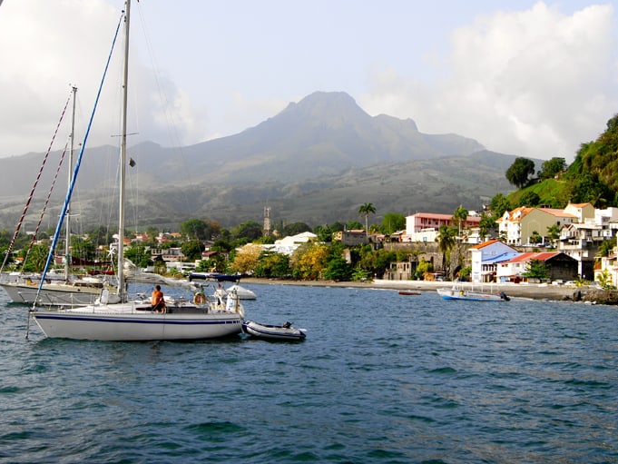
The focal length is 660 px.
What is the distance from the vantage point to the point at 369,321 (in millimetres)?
46446

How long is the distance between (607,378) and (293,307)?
40495mm

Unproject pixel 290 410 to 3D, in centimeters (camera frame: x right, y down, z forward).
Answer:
(-50, 495, 1816)

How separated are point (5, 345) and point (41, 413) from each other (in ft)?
47.2

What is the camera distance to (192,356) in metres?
27.1

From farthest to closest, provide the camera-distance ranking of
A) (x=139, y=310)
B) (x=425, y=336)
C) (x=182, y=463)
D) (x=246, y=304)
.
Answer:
(x=246, y=304) > (x=425, y=336) > (x=139, y=310) > (x=182, y=463)

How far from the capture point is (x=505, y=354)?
1204 inches

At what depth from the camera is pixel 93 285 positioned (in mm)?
53257

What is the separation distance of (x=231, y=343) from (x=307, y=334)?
21.6 feet

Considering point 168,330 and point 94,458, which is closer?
point 94,458

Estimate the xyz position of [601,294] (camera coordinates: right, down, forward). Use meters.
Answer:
(31.70, 6.80, 70.86)

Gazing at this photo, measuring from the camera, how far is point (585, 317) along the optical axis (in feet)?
170

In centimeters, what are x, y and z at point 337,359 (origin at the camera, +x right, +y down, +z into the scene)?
(119, 538, 2774)

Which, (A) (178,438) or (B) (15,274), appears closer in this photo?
(A) (178,438)

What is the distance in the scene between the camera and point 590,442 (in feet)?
50.6

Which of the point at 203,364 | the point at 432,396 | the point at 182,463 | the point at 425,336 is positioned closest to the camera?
the point at 182,463

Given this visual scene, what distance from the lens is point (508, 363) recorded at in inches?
1092

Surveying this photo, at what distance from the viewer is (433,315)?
5393 centimetres

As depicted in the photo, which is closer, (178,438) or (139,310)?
(178,438)

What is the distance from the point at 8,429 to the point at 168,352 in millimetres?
12154

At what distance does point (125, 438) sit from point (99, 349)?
13.5m

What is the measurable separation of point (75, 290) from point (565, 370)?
3635 centimetres

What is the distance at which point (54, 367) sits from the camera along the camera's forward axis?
23.7m
